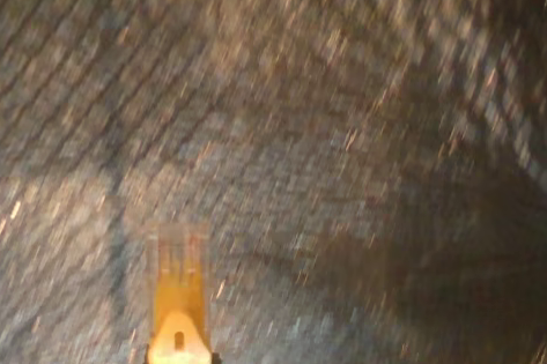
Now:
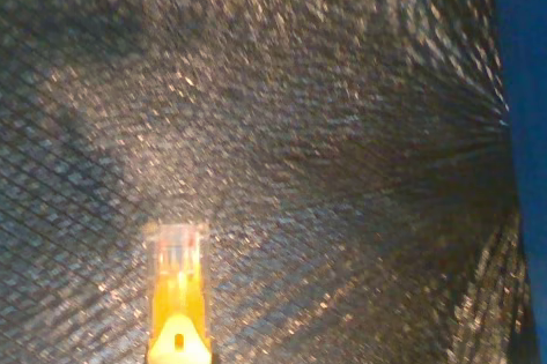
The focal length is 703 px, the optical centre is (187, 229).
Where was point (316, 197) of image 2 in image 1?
[283, 313]
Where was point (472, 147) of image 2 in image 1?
[512, 262]
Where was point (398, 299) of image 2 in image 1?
out of view
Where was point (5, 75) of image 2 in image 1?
out of view
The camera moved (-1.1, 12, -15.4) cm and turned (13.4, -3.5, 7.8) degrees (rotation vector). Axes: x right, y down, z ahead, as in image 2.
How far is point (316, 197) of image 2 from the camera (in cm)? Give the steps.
In image 1: (283, 313)
Lens distortion: small
Corrected for the turn = (283, 313) rotated by (-13.4, 3.5, -7.8) degrees = (357, 471)
Shift in y = 471 − 197 = 274 px
Pixels from centre = 471 − 229 = 242 px
Depth = (focal length × move down − pixels from centre × move ahead) / shift = (703 × 12 − 242 × (-15.4)) / 274 = (8436 − (-3726.8)) / 274 = 12162.8 / 274 = 44.4 cm
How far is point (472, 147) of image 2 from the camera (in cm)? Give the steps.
In image 1: (512, 262)
Lens distortion: small
Corrected for the turn = (512, 262) rotated by (-13.4, 3.5, -7.8) degrees = (591, 384)
Shift in y = 384 − 147 = 237 px
Pixels from centre = 384 − 229 = 155 px
Depth = (focal length × move down − pixels from centre × move ahead) / shift = (703 × 12 − 155 × (-15.4)) / 237 = (8436 − (-2387)) / 237 = 10823 / 237 = 45.7 cm
